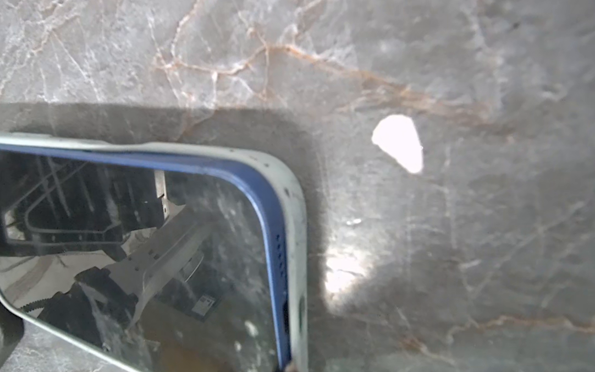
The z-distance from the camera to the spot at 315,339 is 100 mm.
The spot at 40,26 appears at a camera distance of 122 mm.
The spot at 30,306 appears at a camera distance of 145 mm.
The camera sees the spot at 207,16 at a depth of 93 mm.
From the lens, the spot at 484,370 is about 82 mm away.
